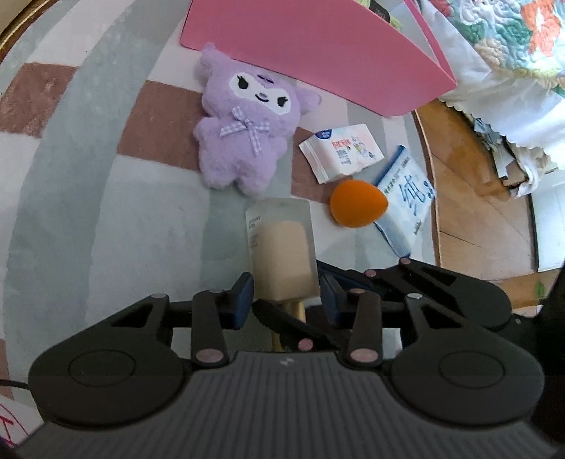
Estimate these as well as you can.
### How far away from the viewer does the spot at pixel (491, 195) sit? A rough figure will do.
Around 22 inches.

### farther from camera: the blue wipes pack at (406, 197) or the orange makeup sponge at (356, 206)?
The blue wipes pack.

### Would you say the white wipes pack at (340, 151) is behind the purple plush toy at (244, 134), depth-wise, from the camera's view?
Yes.

